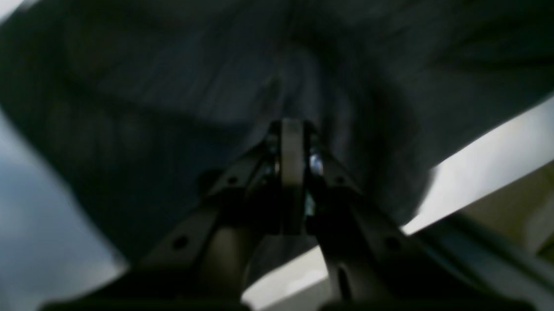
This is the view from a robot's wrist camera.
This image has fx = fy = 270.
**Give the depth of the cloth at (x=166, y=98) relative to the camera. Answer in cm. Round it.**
19 centimeters.

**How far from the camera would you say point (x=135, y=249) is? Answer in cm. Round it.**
The camera is 20 centimeters from point (x=135, y=249).

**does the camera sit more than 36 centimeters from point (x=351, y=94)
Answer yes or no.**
No.

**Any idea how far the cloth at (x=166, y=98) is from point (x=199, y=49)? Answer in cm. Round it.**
Approximately 4 centimeters.

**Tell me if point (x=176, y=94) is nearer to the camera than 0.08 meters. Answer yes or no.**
No.

